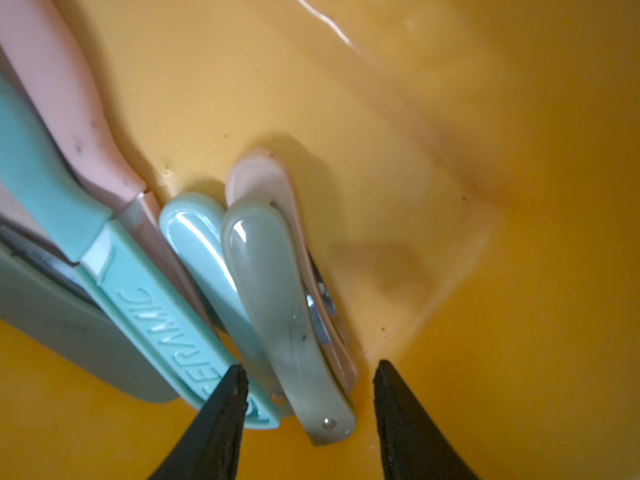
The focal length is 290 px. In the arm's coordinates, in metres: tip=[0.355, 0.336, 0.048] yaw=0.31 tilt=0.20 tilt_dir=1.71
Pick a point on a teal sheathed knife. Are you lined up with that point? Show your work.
Teal sheathed knife: at (10, 111)
Spot straight below the gripper: (306, 368)
Gap right in the picture: about -0.085 m
Gap up in the picture: about 0.079 m
Picture right, in the arm's axes = (cos(yaw), sin(yaw)) = (cos(0.31), sin(0.31)) = (0.952, 0.305)
Picture up, in the arm's axes = (-sin(yaw), cos(yaw)) = (-0.305, 0.952)
Move = gap right * picture right + gap up * picture up = -0.085 * (0.952, 0.305) + 0.079 * (-0.305, 0.952) = (-0.105, 0.049) m
New position = tip + move = (0.355, 0.336) + (-0.105, 0.049) = (0.250, 0.385) m
Length of the move = sqrt((-0.105)^2 + 0.049^2) = 0.116 m
Lined up (within 0.02 m)? 0.116 >= 0.02, so no
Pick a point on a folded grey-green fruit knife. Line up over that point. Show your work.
Folded grey-green fruit knife: at (280, 304)
Spot straight below the gripper: (306, 368)
Gap right in the picture: about -0.009 m
Gap up in the picture: about 0.024 m
Picture right, in the arm's axes = (cos(yaw), sin(yaw)) = (cos(0.31), sin(0.31)) = (0.952, 0.305)
Picture up, in the arm's axes = (-sin(yaw), cos(yaw)) = (-0.305, 0.952)
Move = gap right * picture right + gap up * picture up = -0.009 * (0.952, 0.305) + 0.024 * (-0.305, 0.952) = (-0.016, 0.020) m
New position = tip + move = (0.355, 0.336) + (-0.016, 0.020) = (0.339, 0.356) m
Length of the move = sqrt((-0.016)^2 + 0.020^2) = 0.026 m
Lined up before moving (within 0.02 m)? 0.026 >= 0.02, so no
